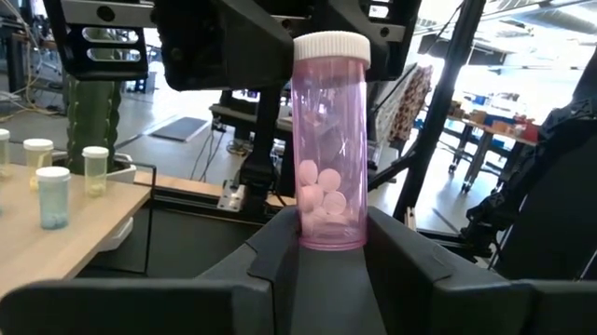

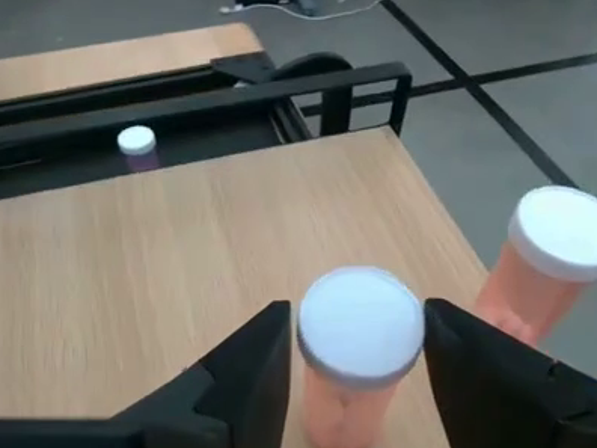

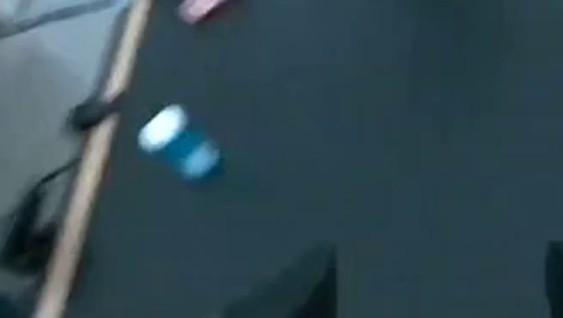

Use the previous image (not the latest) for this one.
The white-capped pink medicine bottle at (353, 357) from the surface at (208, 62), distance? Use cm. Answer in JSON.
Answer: {"result_cm": 49.0}
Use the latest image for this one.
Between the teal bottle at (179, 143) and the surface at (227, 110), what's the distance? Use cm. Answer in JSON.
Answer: {"result_cm": 8.2}
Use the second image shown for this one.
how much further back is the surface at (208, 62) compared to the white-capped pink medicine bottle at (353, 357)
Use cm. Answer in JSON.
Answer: {"result_cm": 43.4}
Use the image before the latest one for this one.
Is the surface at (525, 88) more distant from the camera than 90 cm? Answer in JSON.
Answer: {"result": true}
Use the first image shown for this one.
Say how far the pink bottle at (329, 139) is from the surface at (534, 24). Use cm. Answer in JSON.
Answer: {"result_cm": 588.3}
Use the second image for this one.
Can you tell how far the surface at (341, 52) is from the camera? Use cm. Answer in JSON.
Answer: {"result_cm": 218.5}
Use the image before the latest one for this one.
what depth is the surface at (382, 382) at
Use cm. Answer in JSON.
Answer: {"result_cm": 9.5}
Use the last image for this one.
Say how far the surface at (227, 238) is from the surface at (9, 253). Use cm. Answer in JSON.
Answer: {"result_cm": 18.9}
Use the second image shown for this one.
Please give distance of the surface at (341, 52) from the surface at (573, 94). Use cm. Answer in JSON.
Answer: {"result_cm": 99.6}
